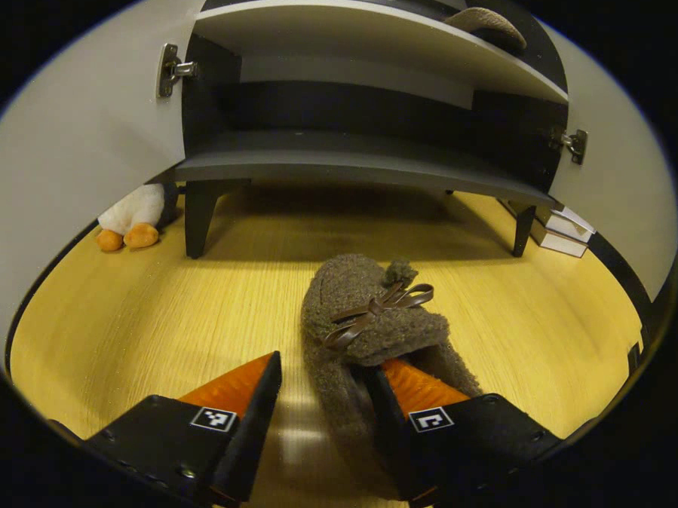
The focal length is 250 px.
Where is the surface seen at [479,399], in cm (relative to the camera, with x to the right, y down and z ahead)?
(5.7, 6.5, 6.6)

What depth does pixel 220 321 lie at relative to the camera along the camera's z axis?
0.524ft

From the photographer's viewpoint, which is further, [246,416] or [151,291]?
[151,291]

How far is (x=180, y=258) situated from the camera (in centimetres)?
20.6

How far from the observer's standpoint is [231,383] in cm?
9.3

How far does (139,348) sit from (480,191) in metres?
0.32

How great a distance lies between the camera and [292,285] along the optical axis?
0.655 feet

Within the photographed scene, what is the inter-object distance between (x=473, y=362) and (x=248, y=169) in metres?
0.24

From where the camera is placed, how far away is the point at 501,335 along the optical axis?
0.572ft

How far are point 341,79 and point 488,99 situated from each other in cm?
25.0

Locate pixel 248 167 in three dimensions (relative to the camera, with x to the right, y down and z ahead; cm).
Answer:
(-6.1, -6.7, 14.6)

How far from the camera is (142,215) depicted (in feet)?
0.65

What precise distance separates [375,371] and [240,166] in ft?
0.54

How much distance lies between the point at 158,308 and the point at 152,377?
6.9 centimetres

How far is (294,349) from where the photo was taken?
0.15 meters

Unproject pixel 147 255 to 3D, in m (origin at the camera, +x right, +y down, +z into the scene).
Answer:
(-0.205, 0.003, 0.200)

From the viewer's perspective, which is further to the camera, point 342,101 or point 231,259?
point 342,101

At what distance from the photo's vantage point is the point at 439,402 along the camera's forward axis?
0.08 metres

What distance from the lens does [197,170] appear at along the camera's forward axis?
0.14 m

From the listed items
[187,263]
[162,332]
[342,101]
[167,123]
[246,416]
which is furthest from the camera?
[342,101]

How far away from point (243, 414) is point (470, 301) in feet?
0.71

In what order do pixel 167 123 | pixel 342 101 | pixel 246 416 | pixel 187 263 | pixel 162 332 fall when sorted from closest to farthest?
pixel 246 416 → pixel 167 123 → pixel 162 332 → pixel 187 263 → pixel 342 101
